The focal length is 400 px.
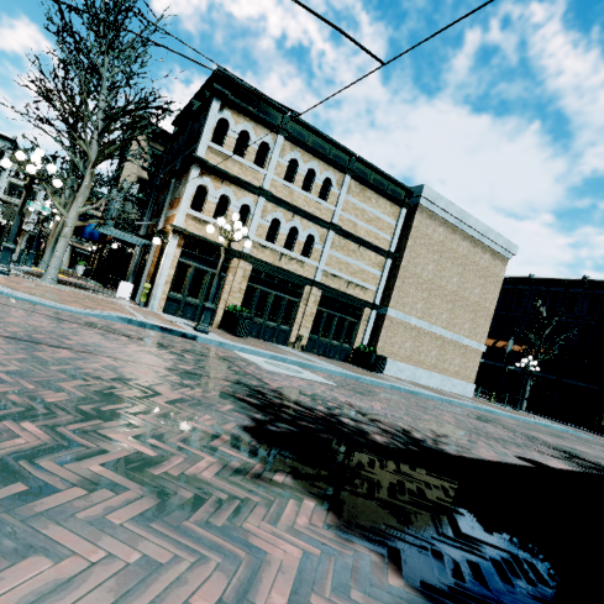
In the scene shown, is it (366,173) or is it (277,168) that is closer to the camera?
(277,168)

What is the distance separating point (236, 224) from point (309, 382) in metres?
5.22

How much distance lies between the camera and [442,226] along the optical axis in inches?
923

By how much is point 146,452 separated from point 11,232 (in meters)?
11.3

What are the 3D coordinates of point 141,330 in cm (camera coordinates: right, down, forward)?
(-365, 65, 877)

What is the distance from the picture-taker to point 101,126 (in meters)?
13.2

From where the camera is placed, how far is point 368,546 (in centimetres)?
213

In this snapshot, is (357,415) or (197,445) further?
(357,415)

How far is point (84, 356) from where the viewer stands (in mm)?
4523

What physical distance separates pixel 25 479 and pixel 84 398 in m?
1.43

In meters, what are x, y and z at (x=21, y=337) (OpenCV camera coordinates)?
(-3.32, 0.42, 4.49)

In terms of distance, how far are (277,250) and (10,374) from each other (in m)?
15.0

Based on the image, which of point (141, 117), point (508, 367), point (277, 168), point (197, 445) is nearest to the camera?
point (197, 445)

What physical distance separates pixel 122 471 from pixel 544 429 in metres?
19.9

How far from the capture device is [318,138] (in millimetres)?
18368

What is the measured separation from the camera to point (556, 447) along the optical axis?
11.0m

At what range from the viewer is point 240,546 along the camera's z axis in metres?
1.74

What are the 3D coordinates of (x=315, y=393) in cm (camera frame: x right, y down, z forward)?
(24, 170, 729)

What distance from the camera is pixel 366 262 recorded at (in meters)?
20.6

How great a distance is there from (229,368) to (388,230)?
16.1m

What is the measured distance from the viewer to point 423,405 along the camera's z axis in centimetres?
1135

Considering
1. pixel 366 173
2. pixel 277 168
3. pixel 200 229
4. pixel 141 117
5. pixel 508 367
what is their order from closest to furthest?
pixel 141 117, pixel 200 229, pixel 277 168, pixel 366 173, pixel 508 367

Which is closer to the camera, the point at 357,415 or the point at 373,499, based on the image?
the point at 373,499
